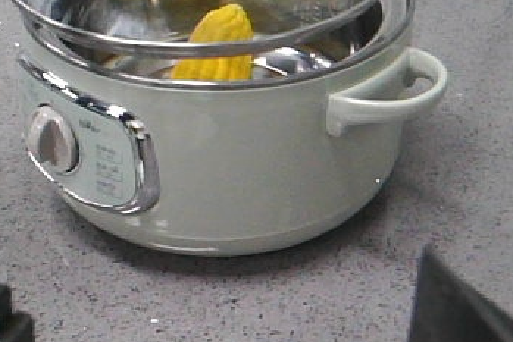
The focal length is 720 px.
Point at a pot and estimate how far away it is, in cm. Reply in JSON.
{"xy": [244, 165], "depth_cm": 37.4}
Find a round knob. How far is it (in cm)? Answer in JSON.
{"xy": [52, 141], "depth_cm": 40.3}
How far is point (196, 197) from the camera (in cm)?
38.3
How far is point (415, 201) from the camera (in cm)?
48.1
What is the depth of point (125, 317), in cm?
40.6
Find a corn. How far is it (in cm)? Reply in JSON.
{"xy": [225, 24], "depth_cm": 45.4}
